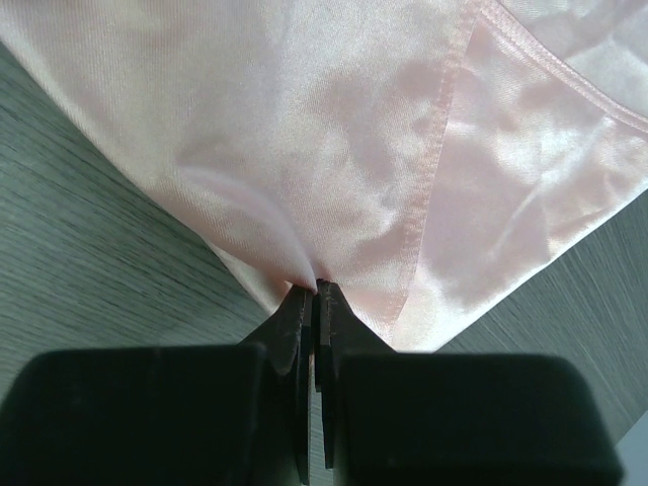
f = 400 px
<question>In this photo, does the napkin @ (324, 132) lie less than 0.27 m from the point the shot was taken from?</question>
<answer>Yes</answer>
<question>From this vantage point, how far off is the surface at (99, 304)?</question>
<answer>0.126 m</answer>
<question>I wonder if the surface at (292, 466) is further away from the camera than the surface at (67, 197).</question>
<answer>No</answer>
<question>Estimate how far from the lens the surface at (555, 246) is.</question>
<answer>0.211 m</answer>
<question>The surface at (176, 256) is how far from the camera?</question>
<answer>0.131 m</answer>
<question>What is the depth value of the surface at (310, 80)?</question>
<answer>0.127 m</answer>
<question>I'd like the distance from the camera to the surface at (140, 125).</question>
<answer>0.109 m</answer>
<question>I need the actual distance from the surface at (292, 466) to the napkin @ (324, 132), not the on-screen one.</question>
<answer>0.101 m</answer>
